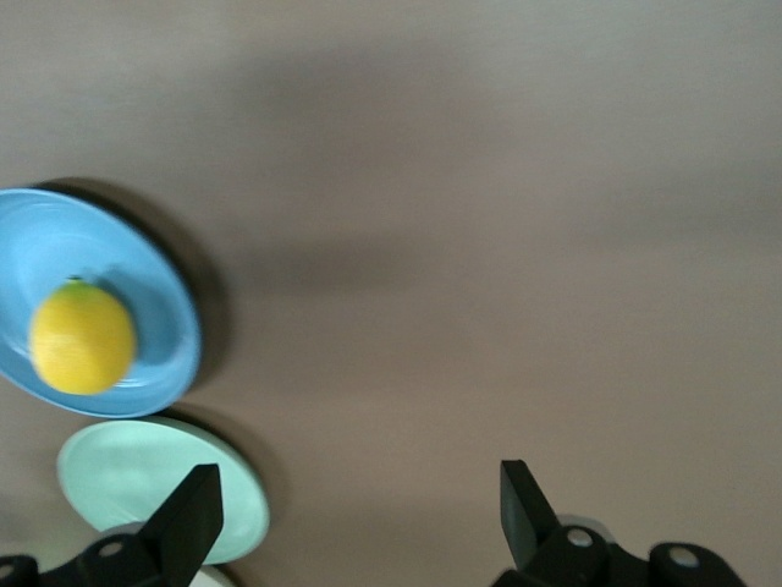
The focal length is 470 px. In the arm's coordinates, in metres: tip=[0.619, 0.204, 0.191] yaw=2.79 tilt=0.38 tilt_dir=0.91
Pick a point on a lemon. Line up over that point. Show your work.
Lemon: at (82, 335)
Going straight down, the gripper lands at: (407, 256)
Error right in the image ≈ -0.219 m
Error up in the image ≈ -0.042 m
Image right, in the arm's axes = (cos(yaw), sin(yaw)) = (cos(2.79), sin(2.79)) = (-0.939, 0.344)
Image up, in the arm's axes = (-sin(yaw), cos(yaw)) = (-0.344, -0.939)
Move = error right * image right + error up * image up = -0.219 * (-0.939, 0.344) + (-0.042) * (-0.344, -0.939) = (0.220, -0.036) m
New position = tip + move = (0.619, 0.204) + (0.220, -0.036) = (0.839, 0.168) m
Distance to move = sqrt(0.220^2 + (-0.036)^2) = 0.223 m
Lined up already (within 0.02 m)? 0.223 >= 0.02, so no
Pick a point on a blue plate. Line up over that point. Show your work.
Blue plate: at (58, 237)
Going straight down, the gripper lands at: (407, 256)
Error right in the image ≈ -0.254 m
Error up in the image ≈ 0.011 m
Image right, in the arm's axes = (cos(yaw), sin(yaw)) = (cos(2.79), sin(2.79)) = (-0.939, 0.344)
Image up, in the arm's axes = (-sin(yaw), cos(yaw)) = (-0.344, -0.939)
Move = error right * image right + error up * image up = -0.254 * (-0.939, 0.344) + 0.011 * (-0.344, -0.939) = (0.235, -0.098) m
New position = tip + move = (0.619, 0.204) + (0.235, -0.098) = (0.854, 0.106) m
Distance to move = sqrt(0.235^2 + (-0.098)^2) = 0.255 m
Lined up already (within 0.02 m)? 0.255 >= 0.02, so no
